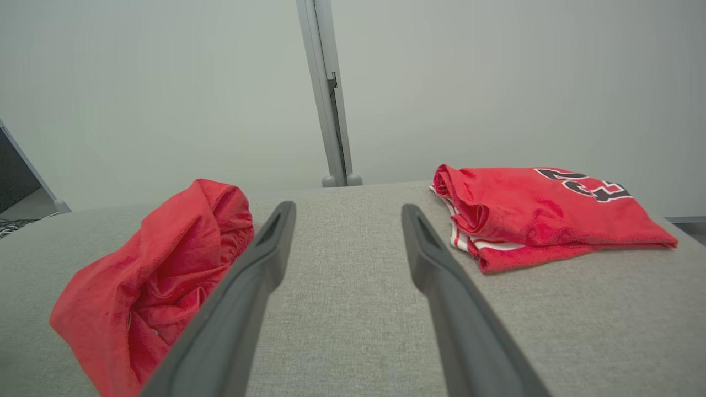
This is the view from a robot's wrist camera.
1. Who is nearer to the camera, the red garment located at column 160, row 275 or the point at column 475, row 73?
The closer one is the red garment located at column 160, row 275.
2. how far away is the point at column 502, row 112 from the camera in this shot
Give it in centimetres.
59.7 centimetres from the camera.
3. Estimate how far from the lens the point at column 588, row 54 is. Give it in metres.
The depth is 0.516 metres.
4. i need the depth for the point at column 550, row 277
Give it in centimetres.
Depth: 23.4 centimetres.
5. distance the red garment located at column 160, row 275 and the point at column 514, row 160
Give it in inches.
28.5 inches
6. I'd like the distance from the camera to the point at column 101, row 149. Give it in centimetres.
Estimated at 76.1 centimetres.
